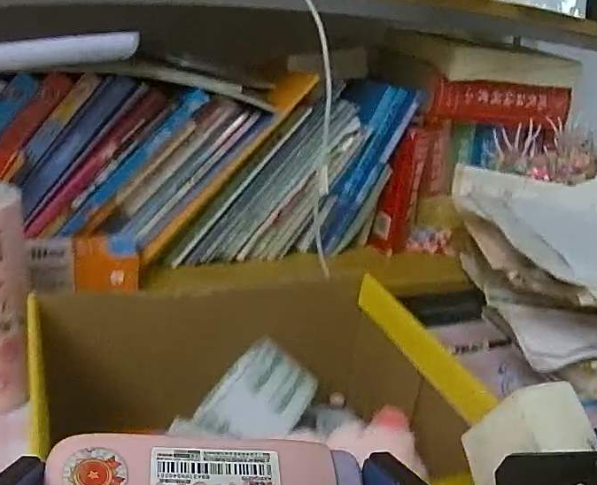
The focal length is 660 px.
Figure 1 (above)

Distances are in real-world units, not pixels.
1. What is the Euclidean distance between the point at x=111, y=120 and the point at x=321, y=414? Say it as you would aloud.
Thirty-two centimetres.
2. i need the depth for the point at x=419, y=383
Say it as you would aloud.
Forty-one centimetres.
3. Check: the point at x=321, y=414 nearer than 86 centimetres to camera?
Yes.
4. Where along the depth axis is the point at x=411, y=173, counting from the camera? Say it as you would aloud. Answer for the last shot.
Seventy-one centimetres.
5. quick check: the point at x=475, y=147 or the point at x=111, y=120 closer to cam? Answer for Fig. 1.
The point at x=111, y=120.
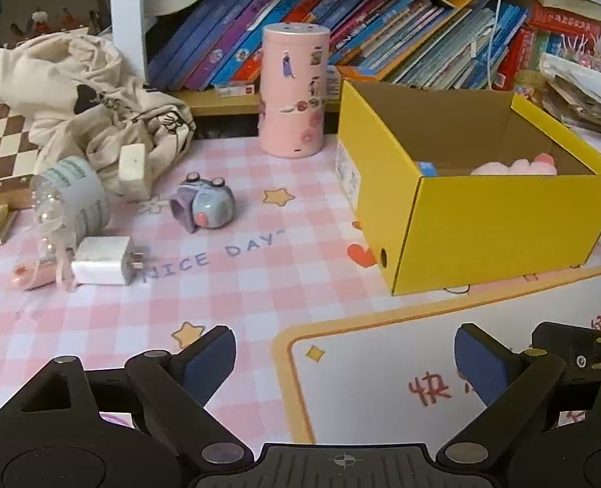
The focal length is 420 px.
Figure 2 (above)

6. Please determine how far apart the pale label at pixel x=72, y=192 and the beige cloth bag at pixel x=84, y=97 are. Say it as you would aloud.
Fifteen centimetres.
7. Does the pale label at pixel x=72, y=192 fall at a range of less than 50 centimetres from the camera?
Yes.
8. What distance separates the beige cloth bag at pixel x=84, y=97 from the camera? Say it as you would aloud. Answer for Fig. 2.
Forty-one centimetres.
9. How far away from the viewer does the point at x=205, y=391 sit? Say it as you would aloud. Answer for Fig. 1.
Forty-six centimetres.
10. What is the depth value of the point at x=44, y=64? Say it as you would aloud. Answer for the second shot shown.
Thirty-eight centimetres.
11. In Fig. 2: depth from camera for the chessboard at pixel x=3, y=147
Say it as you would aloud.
Forty centimetres.
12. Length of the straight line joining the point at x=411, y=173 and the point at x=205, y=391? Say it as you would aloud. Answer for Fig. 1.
Thirty-six centimetres.
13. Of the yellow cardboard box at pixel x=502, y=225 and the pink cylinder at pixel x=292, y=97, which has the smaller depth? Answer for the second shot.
The yellow cardboard box.
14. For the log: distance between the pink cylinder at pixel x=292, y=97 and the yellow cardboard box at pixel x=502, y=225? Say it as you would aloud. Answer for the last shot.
Twenty-nine centimetres.
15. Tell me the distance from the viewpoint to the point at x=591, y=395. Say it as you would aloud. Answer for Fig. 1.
Fifty-four centimetres.
